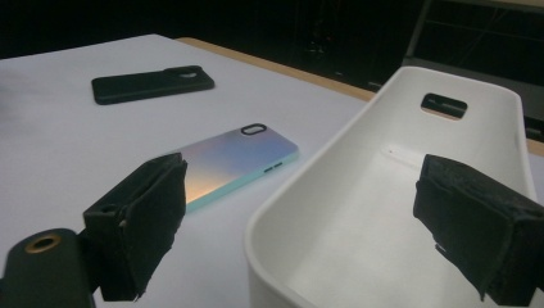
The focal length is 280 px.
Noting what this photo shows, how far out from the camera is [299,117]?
1.227 ft

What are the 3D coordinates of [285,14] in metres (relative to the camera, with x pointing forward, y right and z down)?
(1.433, 0.073, -0.715)

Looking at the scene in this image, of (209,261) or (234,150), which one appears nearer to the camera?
(209,261)

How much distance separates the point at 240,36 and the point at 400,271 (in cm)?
156.6

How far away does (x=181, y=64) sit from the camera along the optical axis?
50.5cm

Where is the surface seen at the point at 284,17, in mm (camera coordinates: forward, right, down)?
(1444, 67, -707)

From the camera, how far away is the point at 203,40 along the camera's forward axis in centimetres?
160.7

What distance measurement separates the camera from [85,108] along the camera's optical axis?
1.151 feet

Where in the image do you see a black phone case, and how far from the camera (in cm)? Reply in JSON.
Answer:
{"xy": [153, 84], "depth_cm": 40.2}

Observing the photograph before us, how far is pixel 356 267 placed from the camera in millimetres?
196

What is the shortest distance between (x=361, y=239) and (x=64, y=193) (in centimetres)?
24.8

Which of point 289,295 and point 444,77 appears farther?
point 444,77

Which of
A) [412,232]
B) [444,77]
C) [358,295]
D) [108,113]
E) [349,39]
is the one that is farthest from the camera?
[349,39]

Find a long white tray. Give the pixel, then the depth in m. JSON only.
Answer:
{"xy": [359, 207], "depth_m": 0.244}

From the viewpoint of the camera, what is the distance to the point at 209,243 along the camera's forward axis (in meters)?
0.21

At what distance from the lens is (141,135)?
312mm

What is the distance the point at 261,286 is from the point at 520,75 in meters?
1.90

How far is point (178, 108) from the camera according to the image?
37.0 cm

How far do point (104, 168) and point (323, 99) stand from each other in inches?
12.07

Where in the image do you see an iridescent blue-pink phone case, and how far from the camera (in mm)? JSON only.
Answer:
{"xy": [229, 157], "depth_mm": 281}
